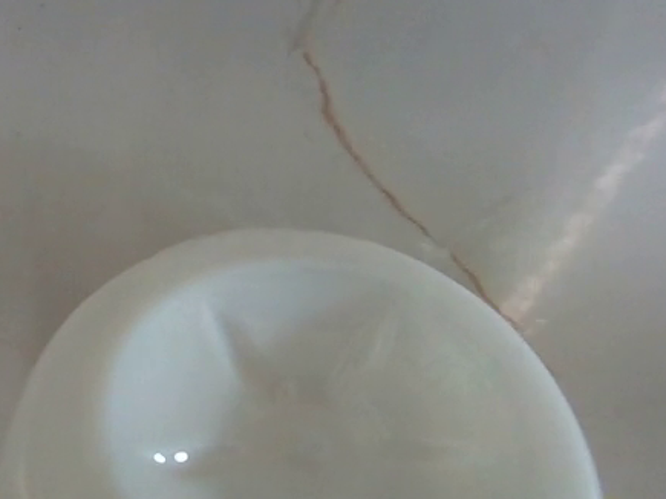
distance from camera to the surface at (496, 245), in cm? Reply in plain English. Somewhere near 9.6 cm.
What's the camera's distance to the surface at (71, 401), in cm? Reply in plain English. The surface at (71, 401) sits about 5.8 cm away.
Estimate, in the real 3D scene, the distance from the surface at (649, 118) to the surface at (337, 170). Report lengths in cm. Reply in plain English. Around 4.2 cm.
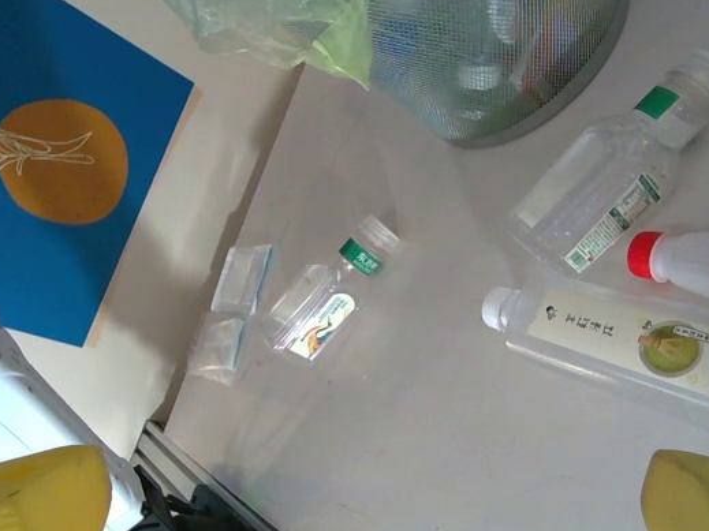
distance from camera to the surface at (346, 408), in cm? Reply in plain English. Somewhere near 50.2 cm.
What's the camera's distance to the surface at (77, 52), in cm? Reply in plain English. The surface at (77, 52) sits about 71.1 cm away.
Estimate, in the real 3D scene, the distance from the surface at (150, 240) to the surface at (146, 45). Report lengths in cm. Reply in plain English. Around 27.3 cm.
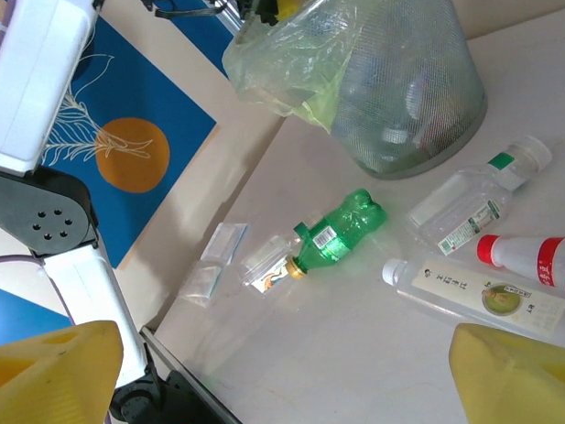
distance from camera to the surface at (523, 264), in cm? Reply in plain English. Somewhere near 32.5 cm.
What's the camera's distance to the surface at (312, 335), in cm? Reply in plain English. The surface at (312, 335) sits about 47.8 cm away.
Estimate, in the real 3D scene, the distance from the surface at (312, 335) to the surface at (409, 43). Report lengths in cm. Reply in plain English. Around 37.3 cm.
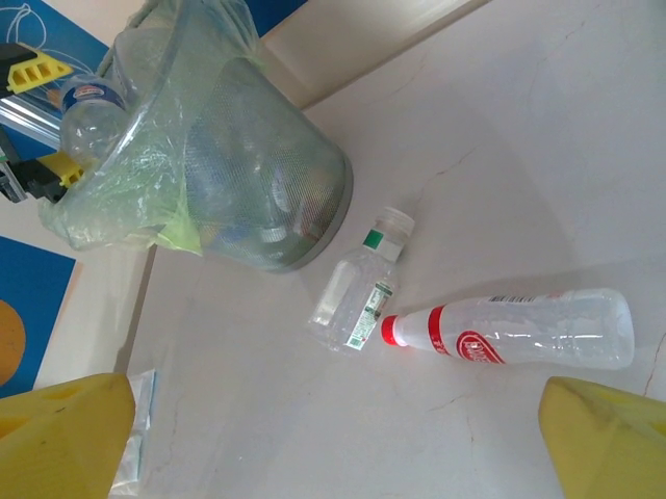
distance from camera to the surface at (488, 137), in cm? Reply in plain English. Somewhere near 44.4 cm.
What's the camera's distance to the surface at (235, 184), in cm? Reply in plain English. The surface at (235, 184) sits about 42.4 cm away.
Estimate, in the real 3D scene, the distance from the surface at (485, 228) to the surface at (354, 30). Report lengths in cm. Reply in plain English. Around 37.3 cm.
